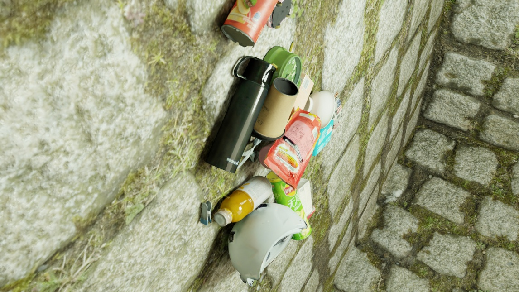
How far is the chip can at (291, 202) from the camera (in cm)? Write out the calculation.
Edge pixels: (271, 171), (299, 240)
Real size parallel to the image plane ≈ 21.6 cm
Size in the image = √((299 - 271)² + (240 - 171)²) = 74 px
Focal length ≈ 420 px
Distance = focal length × real size / size in the image = 420 × 21.6 / 74 = 122.6 cm
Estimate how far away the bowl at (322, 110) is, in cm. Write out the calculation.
Edge pixels: (320, 90), (320, 128)
Real size parallel to the image plane ≈ 11.0 cm
Size in the image = 128 - 90 = 38 px
Distance = focal length × real size / size in the image = 420 × 11.0 / 38 = 121.6 cm
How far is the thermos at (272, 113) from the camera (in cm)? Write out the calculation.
Edge pixels: (288, 79), (264, 140)
Real size parallel to the image plane ≈ 14.8 cm
Size in the image = √((288 - 264)² + (140 - 79)²) = 66 px
Distance = focal length × real size / size in the image = 420 × 14.8 / 66 = 94.2 cm
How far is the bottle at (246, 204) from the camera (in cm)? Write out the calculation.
Edge pixels: (215, 222), (269, 180)
Real size parallel to the image plane ≈ 16.8 cm
Size in the image = √((269 - 215)² + (222 - 180)²) = 68 px
Distance = focal length × real size / size in the image = 420 × 16.8 / 68 = 103.8 cm
